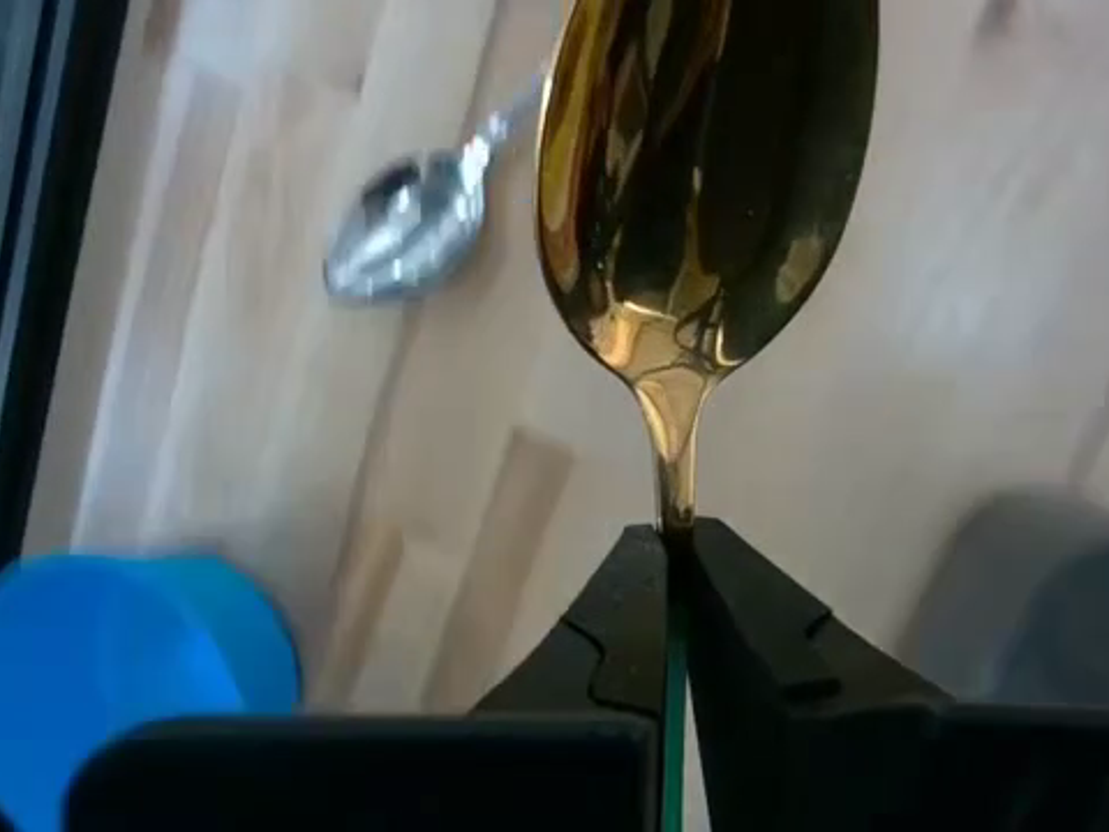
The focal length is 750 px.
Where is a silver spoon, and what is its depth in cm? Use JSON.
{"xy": [414, 220], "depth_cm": 23.5}
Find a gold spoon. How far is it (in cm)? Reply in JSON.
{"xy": [708, 114], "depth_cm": 9.6}
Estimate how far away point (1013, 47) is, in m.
0.20
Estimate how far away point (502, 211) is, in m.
0.25
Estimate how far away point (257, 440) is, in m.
0.28
